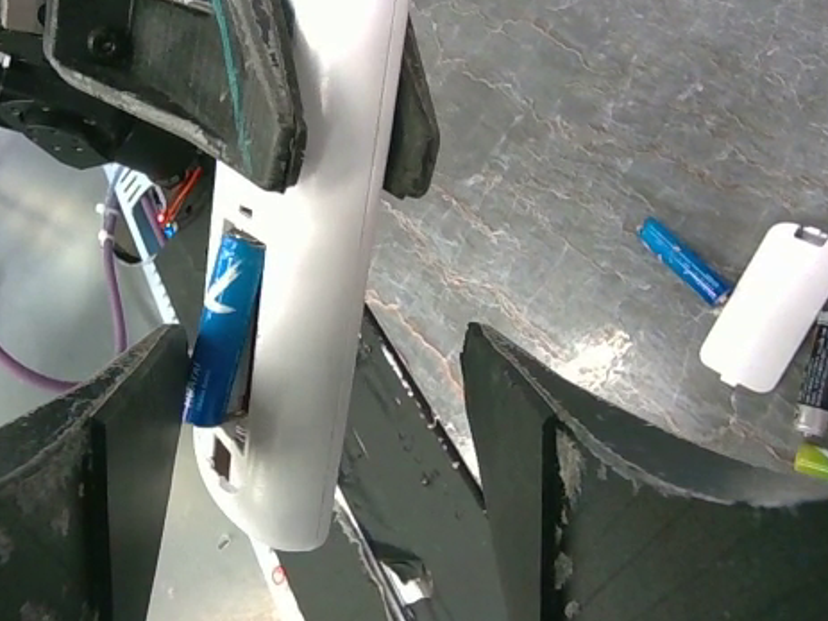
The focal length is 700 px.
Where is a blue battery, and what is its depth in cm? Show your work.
Pixel: (655, 235)
Edge pixels: (642, 224), (724, 299)
Apparent span = sqrt((724 - 642)^2 + (299 - 224)^2) = 111 px
True span ≈ 4.2 cm
Depth = focal length * true span / apparent span = 700 * 4.2 / 111 = 26.5 cm
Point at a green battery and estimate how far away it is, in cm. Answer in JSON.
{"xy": [819, 462], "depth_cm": 22.9}
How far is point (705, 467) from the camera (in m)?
0.07
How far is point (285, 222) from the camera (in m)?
0.13
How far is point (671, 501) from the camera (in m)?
0.06
